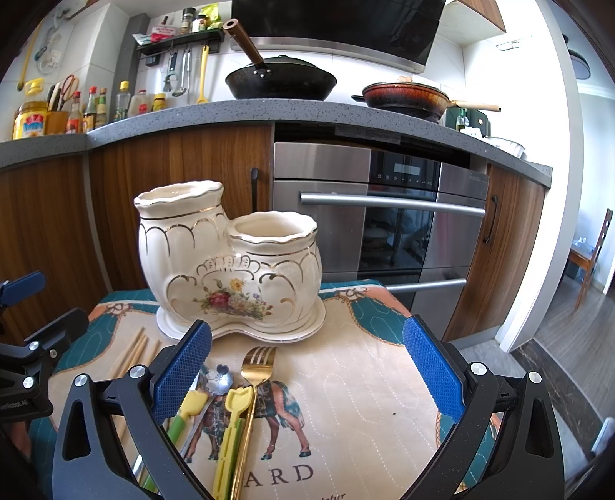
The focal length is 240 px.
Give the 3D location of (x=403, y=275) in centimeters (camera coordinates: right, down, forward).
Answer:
(25.4, 5.6, 59.5)

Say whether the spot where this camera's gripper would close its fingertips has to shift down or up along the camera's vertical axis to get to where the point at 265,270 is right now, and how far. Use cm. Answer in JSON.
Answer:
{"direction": "up", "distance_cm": 2.3}

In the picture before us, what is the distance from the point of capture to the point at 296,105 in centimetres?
37.4

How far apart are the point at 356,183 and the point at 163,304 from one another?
425 millimetres

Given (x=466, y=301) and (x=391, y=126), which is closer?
(x=391, y=126)

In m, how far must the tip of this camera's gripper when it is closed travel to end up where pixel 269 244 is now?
0.071

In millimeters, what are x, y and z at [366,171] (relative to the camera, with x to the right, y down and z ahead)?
(123, -174, 470)

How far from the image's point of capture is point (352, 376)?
19.2 cm

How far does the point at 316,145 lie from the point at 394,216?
0.787ft

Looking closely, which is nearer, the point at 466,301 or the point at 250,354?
the point at 250,354

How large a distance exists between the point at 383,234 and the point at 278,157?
0.293 m

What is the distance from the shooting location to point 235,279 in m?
0.187

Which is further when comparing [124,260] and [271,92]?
[271,92]

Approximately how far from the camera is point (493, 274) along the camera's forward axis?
65.3cm

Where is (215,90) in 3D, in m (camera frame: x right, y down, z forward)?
(-0.397, -0.702, 0.786)

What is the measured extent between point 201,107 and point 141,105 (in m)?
0.636

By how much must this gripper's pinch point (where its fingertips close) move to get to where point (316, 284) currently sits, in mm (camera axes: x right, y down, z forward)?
(7, -10, 83)

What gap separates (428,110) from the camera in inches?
23.69

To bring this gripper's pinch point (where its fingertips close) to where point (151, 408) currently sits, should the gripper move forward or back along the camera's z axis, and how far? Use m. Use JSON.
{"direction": "back", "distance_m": 0.078}

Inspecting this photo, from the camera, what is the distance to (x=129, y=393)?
0.162 feet

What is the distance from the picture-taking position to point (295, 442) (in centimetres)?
13.2

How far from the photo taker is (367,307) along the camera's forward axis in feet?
0.948

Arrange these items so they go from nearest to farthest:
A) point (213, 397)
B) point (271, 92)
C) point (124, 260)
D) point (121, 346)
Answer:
point (213, 397)
point (121, 346)
point (124, 260)
point (271, 92)

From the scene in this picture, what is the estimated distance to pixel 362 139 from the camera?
1.806 ft

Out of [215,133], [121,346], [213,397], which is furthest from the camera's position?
[215,133]

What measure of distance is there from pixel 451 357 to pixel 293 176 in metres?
0.438

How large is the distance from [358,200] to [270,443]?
1.374ft
